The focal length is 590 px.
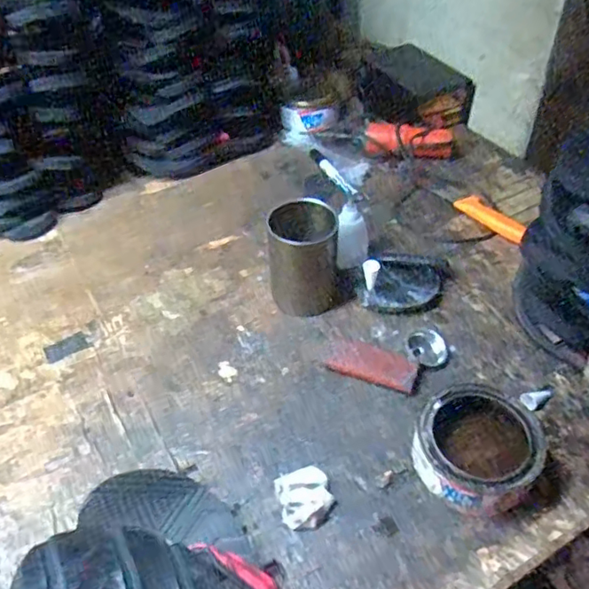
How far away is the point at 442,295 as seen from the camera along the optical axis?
0.683 m

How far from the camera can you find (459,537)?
0.490 metres

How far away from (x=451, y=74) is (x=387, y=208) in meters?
0.273

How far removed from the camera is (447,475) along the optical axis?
491 millimetres

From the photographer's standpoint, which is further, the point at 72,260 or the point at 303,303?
the point at 72,260

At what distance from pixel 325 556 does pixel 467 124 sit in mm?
745

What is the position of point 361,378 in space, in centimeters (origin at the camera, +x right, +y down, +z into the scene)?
(6.9, 8.7, 60.6)

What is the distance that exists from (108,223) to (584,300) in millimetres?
596

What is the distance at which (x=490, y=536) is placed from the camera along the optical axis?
49.0cm

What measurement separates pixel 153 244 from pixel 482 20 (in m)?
0.581

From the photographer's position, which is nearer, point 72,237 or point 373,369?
point 373,369

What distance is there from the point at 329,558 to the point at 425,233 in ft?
1.472

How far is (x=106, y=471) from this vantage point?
1.774 feet

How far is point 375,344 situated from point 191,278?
0.244 m

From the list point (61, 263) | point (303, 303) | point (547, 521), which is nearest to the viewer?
point (547, 521)

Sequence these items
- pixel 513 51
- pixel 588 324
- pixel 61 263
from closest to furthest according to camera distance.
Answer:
1. pixel 588 324
2. pixel 61 263
3. pixel 513 51

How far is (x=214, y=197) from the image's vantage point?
2.786ft

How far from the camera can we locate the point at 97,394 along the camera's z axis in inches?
23.77

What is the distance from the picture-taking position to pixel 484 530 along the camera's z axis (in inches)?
19.40

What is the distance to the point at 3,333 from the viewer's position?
26.37 inches

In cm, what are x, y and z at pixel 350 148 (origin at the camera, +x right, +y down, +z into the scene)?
(8.6, -22.3, 89.6)

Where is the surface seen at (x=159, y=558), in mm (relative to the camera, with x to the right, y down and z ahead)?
(-76, 149, 331)
